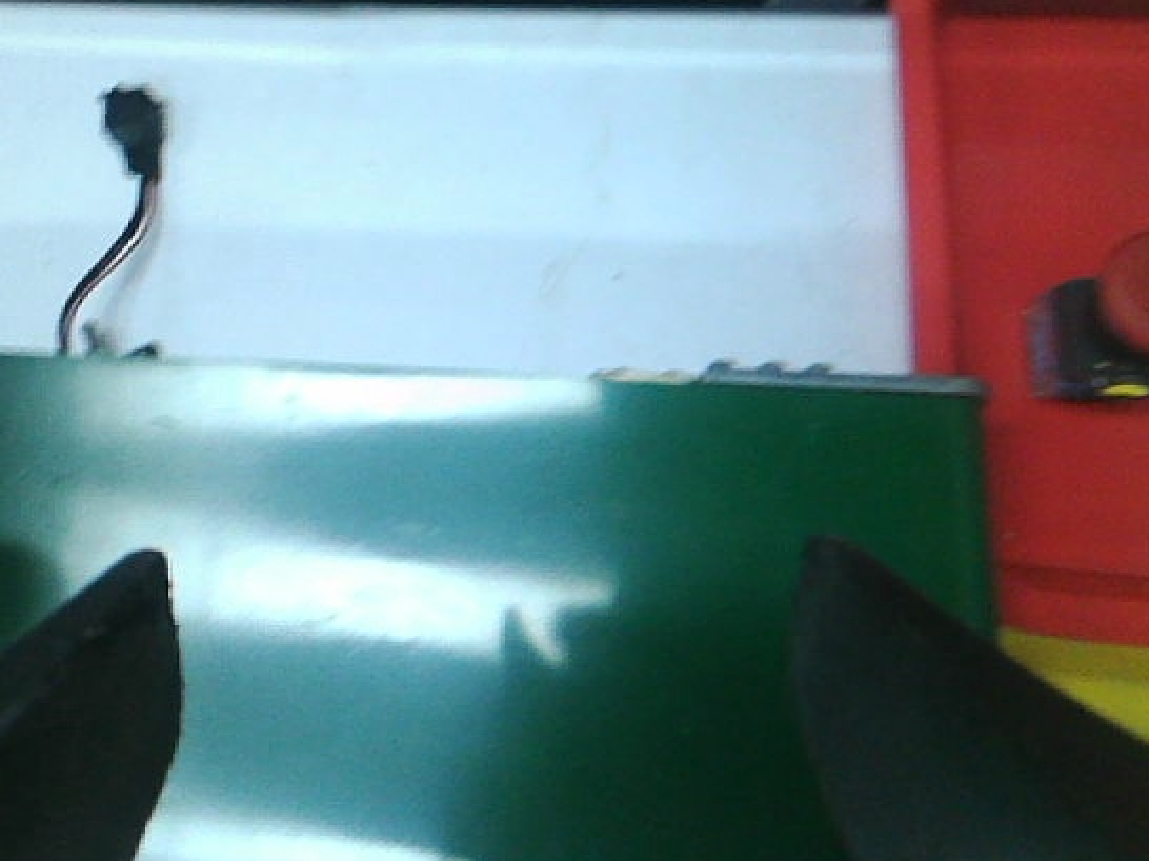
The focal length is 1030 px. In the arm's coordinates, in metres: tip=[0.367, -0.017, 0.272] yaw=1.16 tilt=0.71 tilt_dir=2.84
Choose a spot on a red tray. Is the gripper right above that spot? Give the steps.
Red tray: at (1027, 45)
Spot straight below the gripper: (569, 678)
Error right in the image ≈ 0.179 m
Error up in the image ≈ 0.223 m
Image right, in the arm's axes = (cos(yaw), sin(yaw)) = (cos(1.16), sin(1.16)) = (0.399, 0.917)
Image up, in the arm's axes = (-sin(yaw), cos(yaw)) = (-0.917, 0.399)
Move = error right × image right + error up × image up = 0.179 × (0.399, 0.917) + 0.223 × (-0.917, 0.399) = (-0.133, 0.253) m
New position = tip + move = (0.367, -0.017) + (-0.133, 0.253) = (0.234, 0.236) m
Length of the move = √((-0.133)² + 0.253²) = 0.286 m
Lined up (within 0.02 m)? 0.286 ≥ 0.02, so no
